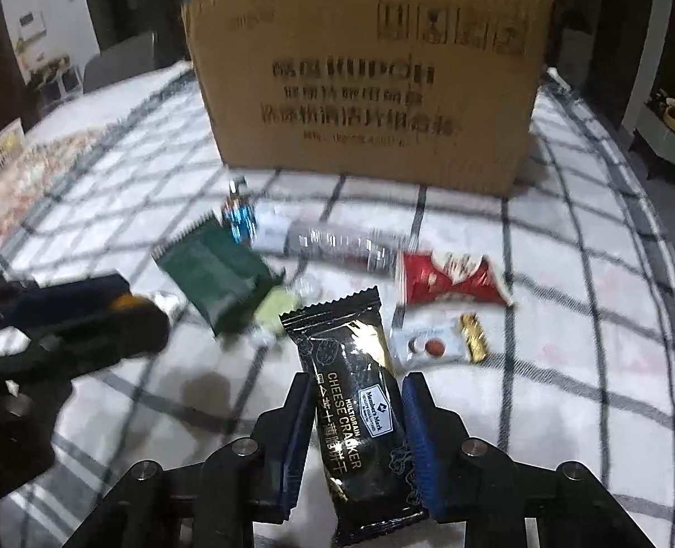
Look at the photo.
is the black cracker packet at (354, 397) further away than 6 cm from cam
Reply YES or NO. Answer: YES
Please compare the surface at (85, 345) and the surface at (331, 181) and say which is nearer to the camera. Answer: The surface at (85, 345)
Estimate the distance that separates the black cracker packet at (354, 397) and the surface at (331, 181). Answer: 18.1 cm
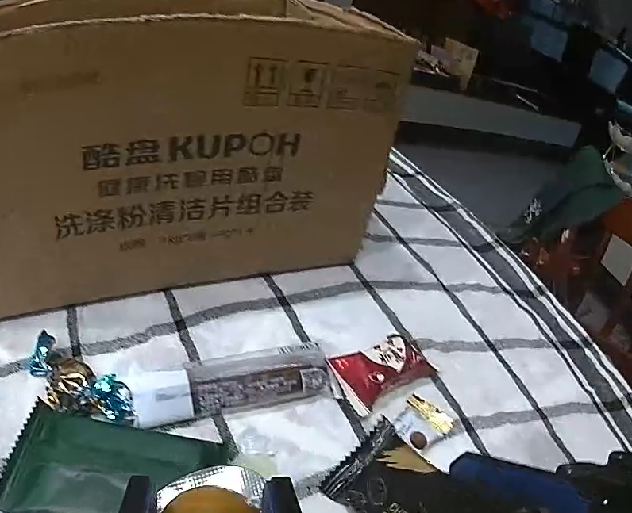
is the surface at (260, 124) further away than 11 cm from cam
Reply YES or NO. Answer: YES
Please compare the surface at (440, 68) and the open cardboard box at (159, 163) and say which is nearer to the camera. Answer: The open cardboard box at (159, 163)
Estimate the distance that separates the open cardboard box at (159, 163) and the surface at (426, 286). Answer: 19.5 cm
